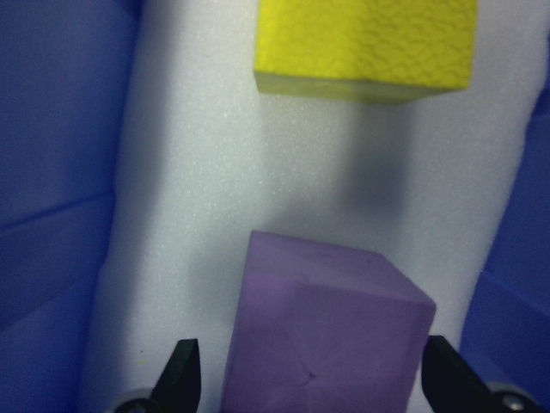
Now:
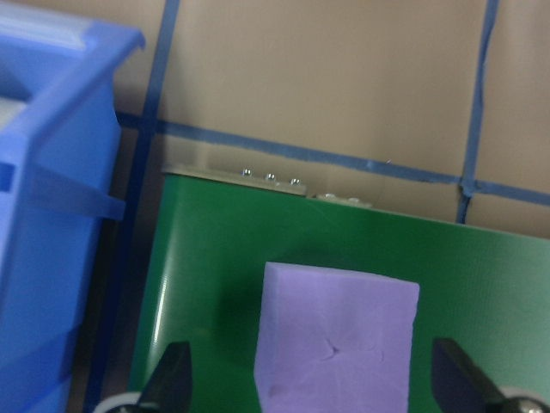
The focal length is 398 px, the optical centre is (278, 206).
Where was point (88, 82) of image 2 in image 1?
out of view
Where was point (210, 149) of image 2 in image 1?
out of view
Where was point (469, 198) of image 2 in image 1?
out of view
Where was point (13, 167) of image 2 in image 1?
out of view
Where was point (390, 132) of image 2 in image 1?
out of view
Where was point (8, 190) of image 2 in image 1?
out of view
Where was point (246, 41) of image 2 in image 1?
out of view
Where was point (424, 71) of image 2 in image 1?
out of view
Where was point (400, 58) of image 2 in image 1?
out of view
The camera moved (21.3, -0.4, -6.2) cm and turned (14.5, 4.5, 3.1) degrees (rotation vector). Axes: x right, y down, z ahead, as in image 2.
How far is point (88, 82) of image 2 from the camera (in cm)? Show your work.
Same point in image 1: out of view, so can't triangulate
Depth by eye ≈ 18.3 cm
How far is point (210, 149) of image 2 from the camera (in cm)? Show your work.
Same point in image 1: out of view, so can't triangulate
Depth by eye ≈ 28.6 cm
